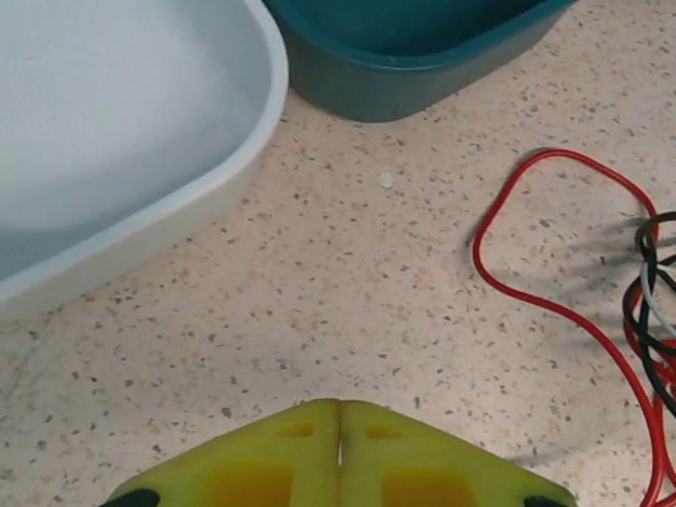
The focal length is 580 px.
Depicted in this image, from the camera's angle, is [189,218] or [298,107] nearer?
[189,218]

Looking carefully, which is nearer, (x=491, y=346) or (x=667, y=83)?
(x=491, y=346)

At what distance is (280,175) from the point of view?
0.249 m

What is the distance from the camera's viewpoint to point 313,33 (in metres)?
0.194

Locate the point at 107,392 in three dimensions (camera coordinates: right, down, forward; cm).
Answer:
(-8.7, 5.2, 21.8)

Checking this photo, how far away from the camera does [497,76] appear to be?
0.903 ft

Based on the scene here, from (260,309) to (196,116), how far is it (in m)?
0.090

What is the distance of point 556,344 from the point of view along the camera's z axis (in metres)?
0.240

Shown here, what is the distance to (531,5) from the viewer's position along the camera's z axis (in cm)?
28.0

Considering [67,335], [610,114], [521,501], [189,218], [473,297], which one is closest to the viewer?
[521,501]

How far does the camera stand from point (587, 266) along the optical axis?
0.825ft

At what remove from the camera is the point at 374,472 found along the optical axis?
7.0 cm

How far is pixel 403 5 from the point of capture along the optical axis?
0.277 m

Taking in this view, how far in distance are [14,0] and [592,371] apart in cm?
30.4

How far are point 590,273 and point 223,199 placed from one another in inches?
6.26

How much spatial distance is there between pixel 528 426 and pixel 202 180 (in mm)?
156

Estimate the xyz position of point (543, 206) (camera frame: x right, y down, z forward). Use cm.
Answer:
(9.1, -2.1, 25.7)
